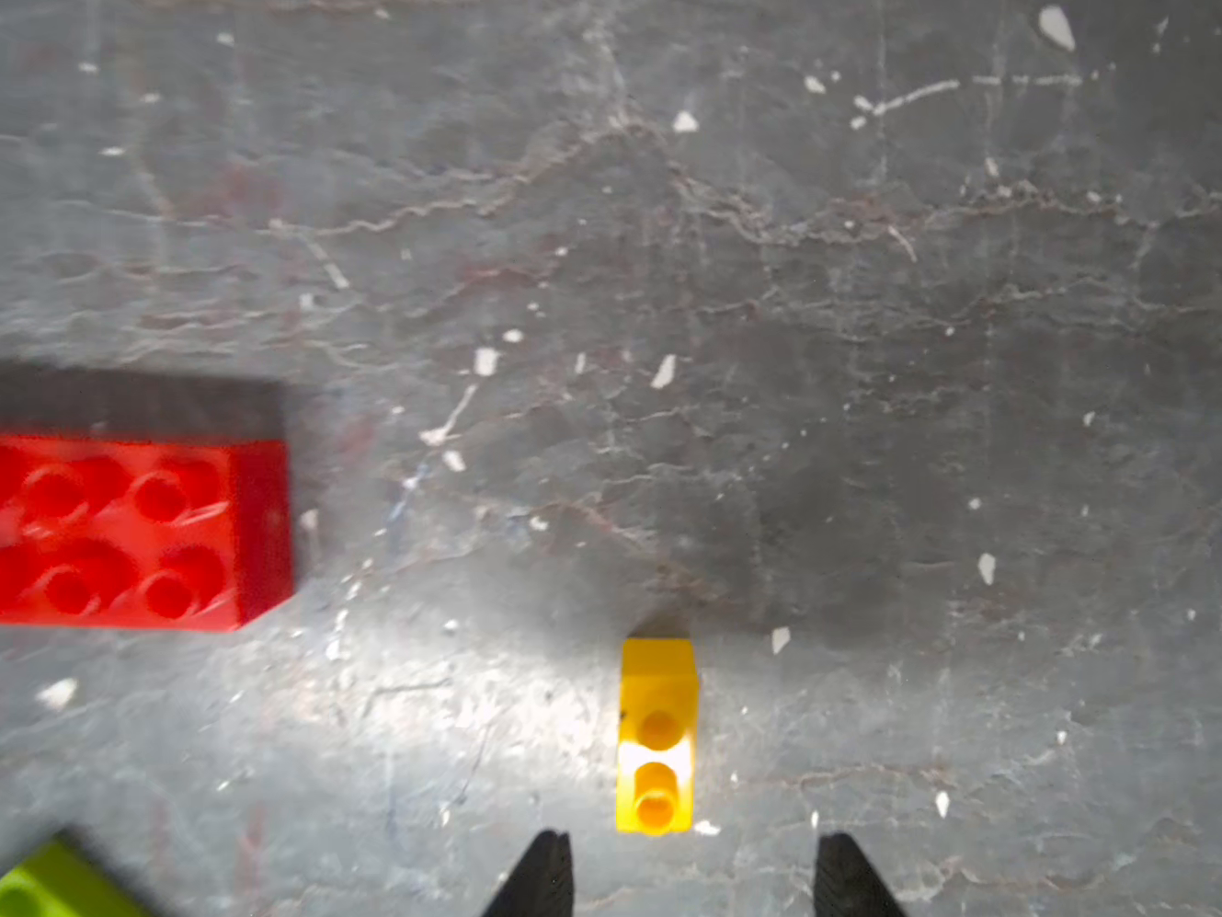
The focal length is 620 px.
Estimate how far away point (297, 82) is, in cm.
11.1
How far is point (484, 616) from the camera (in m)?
0.13
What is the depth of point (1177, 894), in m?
0.16
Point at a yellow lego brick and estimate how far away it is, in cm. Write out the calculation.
Position in the image: (656, 722)
Opposite edges: (618, 734), (696, 738)
Size in pixels = √((696 - 618)² + (738 - 734)²) = 78 px
Actual size ≈ 1.5 cm
Distance = focal length · actual size / size in pixels = 620 · 1.5 / 78 = 11.9 cm
